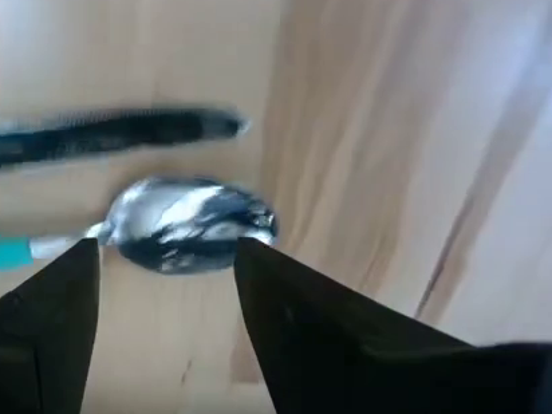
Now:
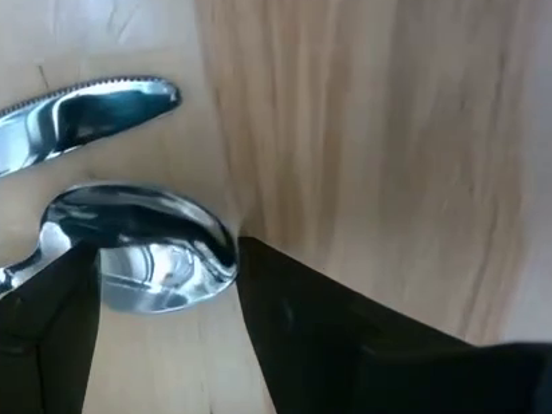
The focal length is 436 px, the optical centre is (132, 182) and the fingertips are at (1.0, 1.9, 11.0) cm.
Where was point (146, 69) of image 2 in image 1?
[228, 102]
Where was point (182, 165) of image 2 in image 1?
[231, 171]
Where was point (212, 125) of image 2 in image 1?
[258, 149]
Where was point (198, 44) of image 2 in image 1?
[266, 95]
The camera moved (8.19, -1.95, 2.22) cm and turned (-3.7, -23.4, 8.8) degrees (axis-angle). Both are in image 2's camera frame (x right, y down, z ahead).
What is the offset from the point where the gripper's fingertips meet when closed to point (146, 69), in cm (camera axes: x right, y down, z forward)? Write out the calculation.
Match in image 1: (228, 102)
Lens distortion: small
With the camera's turn undone = (228, 102) rotated by (3.7, 23.4, -8.8) degrees = (429, 21)
Shift in x = 429 - 146 = 283 px
Pixels from centre = 429 - 132 = 297 px
Depth = (focal length * move right - pixels from centre * move ahead) / shift = (436 * 8.19 - 297 * 2.22) / 283 = (3570.84 - 659.34) / 283 = 2911.5 / 283 = 10.3 cm
Right of the camera = (x - centre x) * depth / focal length = (146 - 132) * 10.3 / 436 = 0.3 cm
Down from the camera = (y - centre y) * depth / focal length = (69 - 182) * 10.3 / 436 = -2.7 cm
From the fingertips = (right, down, depth) - fingertips = (0.3, -2.7, 10.3) - (1.0, 1.9, 11.0) = (-0.7, -4.6, -0.7) cm
If I closed now, would that point be between the fingertips? no
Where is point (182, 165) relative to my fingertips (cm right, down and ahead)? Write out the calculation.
Match in image 1: (231, 171)
Lens distortion: small
With the camera's turn undone = (231, 171) rotated by (3.7, 23.4, -8.8) degrees = (445, 103)
Shift in x = 445 - 182 = 263 px
Pixels from centre = 445 - 132 = 313 px
Depth = (focal length * move right - pixels from centre * move ahead) / shift = (436 * 8.19 - 313 * 2.22) / 263 = (3570.84 - 694.86) / 263 = 2875.98 / 263 = 10.9 cm
Right of the camera = (x - centre x) * depth / focal length = (182 - 132) * 10.9 / 436 = 1.2 cm
Down from the camera = (y - centre y) * depth / focal length = (165 - 182) * 10.9 / 436 = -0.4 cm
From the fingertips = (right, down, depth) - fingertips = (1.2, -0.4, 10.9) - (1.0, 1.9, 11.0) = (0.2, -2.3, -0.1) cm
If I closed now, would that point be between the fingertips? no
